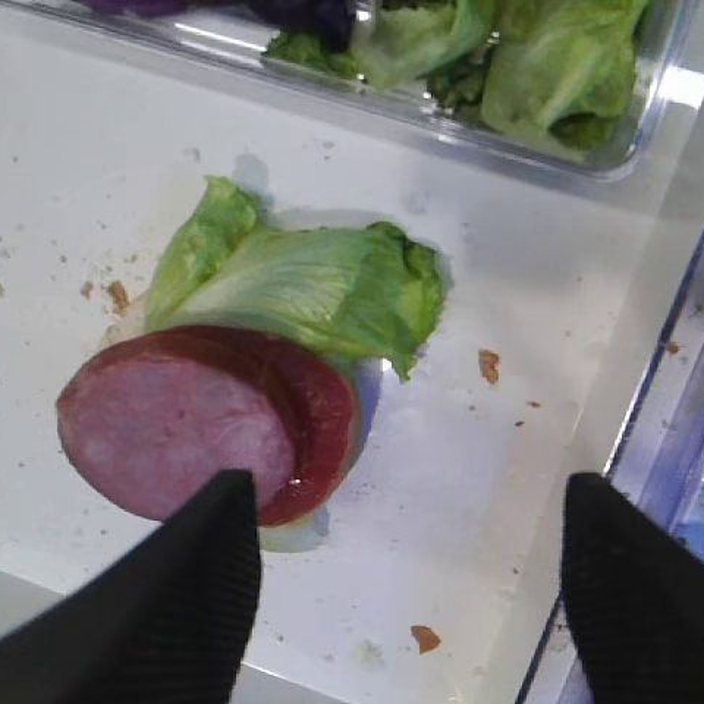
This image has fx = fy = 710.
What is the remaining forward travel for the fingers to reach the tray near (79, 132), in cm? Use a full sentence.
In the gripper's forward direction, the gap from the tips to the tray near (79, 132) measures 14.2 centimeters.

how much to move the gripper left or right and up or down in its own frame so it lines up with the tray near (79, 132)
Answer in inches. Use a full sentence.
It's 4.2 inches left and 1.9 inches up in the gripper's frame.

